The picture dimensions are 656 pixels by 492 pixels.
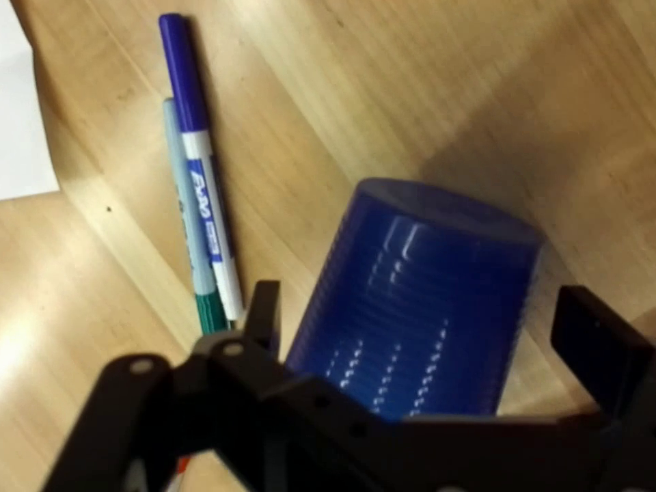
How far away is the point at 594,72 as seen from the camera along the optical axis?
16.4 centimetres

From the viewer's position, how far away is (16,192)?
25.3 centimetres

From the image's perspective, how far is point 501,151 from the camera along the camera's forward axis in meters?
0.181

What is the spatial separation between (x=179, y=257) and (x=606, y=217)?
0.610 feet

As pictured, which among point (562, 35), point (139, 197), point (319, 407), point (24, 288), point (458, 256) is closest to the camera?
point (319, 407)

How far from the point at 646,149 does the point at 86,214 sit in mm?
247

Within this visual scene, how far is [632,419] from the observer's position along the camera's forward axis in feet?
0.286

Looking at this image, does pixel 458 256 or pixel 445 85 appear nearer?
pixel 458 256

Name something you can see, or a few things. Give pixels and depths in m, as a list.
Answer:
- purple-capped marker (207, 197): 0.217 m

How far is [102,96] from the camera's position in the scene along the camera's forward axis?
229 mm

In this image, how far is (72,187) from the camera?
0.254 m

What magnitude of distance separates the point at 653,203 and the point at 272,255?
0.488 feet

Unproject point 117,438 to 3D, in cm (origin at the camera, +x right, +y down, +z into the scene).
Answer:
(-3.6, 3.3, 8.5)

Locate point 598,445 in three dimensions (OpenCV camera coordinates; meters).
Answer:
(0.047, 0.035, 0.087)

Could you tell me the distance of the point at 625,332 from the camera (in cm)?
12.7

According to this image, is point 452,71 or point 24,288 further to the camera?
point 24,288

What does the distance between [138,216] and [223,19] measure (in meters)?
0.103

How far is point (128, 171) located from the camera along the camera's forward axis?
239mm
